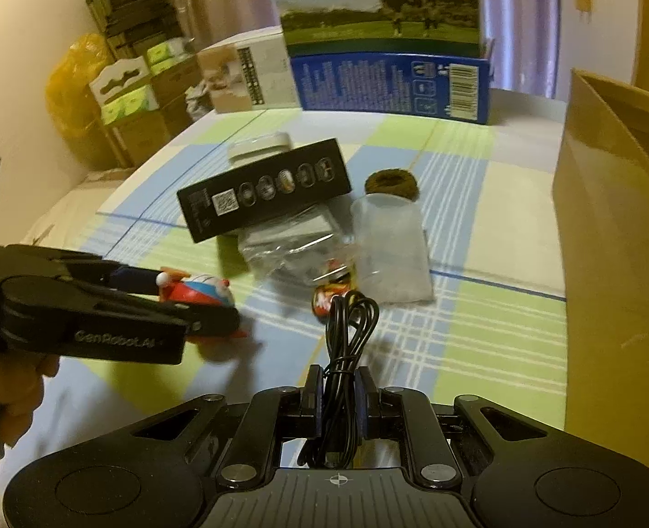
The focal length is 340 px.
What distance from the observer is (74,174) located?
1.330 m

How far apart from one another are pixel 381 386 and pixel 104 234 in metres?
0.386

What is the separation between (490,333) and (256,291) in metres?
0.168

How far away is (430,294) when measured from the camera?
21.9 cm

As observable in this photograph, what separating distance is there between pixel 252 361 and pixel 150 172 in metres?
0.392

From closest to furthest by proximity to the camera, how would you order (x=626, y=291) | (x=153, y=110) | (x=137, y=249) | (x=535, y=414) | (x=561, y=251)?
1. (x=626, y=291)
2. (x=535, y=414)
3. (x=561, y=251)
4. (x=137, y=249)
5. (x=153, y=110)

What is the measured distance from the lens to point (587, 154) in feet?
0.532

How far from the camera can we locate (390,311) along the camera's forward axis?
220 mm

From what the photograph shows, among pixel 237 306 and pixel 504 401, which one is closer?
pixel 504 401

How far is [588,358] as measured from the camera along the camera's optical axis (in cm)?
12.8

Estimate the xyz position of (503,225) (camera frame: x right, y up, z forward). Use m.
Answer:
(0.147, 0.035, 0.256)

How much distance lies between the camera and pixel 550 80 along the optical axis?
0.968m

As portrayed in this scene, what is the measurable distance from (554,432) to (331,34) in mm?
484

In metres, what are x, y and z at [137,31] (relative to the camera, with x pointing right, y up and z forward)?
(-0.980, 1.242, 1.285)

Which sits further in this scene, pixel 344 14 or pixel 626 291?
pixel 344 14

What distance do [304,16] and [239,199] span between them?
32.8 cm

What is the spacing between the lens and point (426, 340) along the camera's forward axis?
0.653 ft

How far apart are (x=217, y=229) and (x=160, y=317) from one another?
126 mm

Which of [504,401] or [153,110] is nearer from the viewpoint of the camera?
[504,401]

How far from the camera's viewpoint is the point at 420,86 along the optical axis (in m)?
0.390

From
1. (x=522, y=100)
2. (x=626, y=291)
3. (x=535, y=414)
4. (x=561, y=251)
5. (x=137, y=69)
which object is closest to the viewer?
(x=626, y=291)

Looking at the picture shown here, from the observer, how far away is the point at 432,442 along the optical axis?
0.208ft

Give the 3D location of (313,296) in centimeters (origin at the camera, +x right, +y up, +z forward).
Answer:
(-0.8, -2.3, 24.1)
